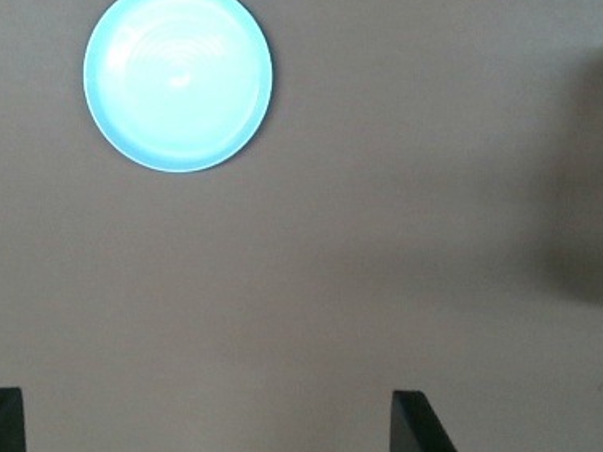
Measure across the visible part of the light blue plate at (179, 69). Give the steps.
True span ≈ 18.3 cm
Edges: (84, 75), (270, 75)
Span in the image = 270 - 84 = 186 px
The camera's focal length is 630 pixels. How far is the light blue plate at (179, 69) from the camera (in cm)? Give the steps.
Distance from the camera = focal length · true span / span in the image = 630 · 18.3 / 186 = 62.0 cm
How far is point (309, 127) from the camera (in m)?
0.62
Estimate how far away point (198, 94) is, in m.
0.62
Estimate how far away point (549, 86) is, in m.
0.60
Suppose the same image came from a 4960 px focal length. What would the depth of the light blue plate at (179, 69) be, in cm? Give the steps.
Distance from the camera = focal length · true span / span in the image = 4960 · 18.3 / 186 = 488.0 cm
